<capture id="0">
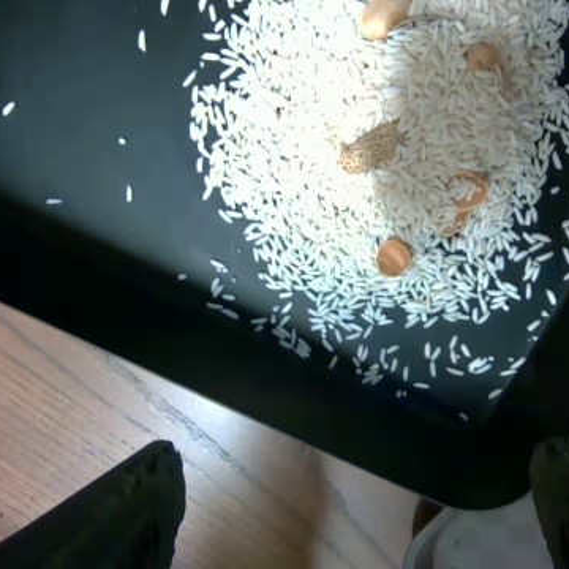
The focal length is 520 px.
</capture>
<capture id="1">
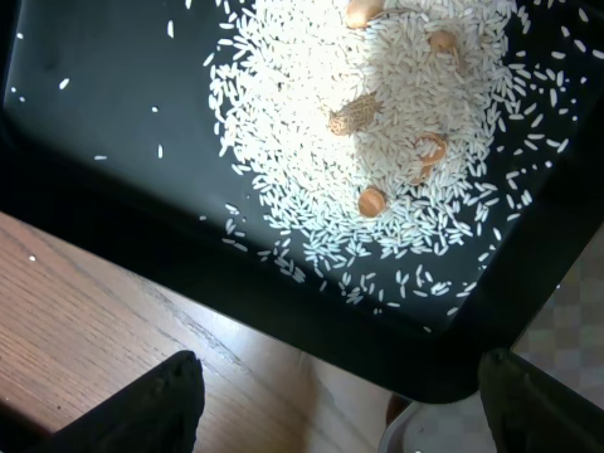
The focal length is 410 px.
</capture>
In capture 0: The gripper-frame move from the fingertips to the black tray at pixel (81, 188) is ten centimetres left, two centimetres up and twelve centimetres forward.
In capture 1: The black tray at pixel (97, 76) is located eighteen centimetres from the end effector's fingertips.
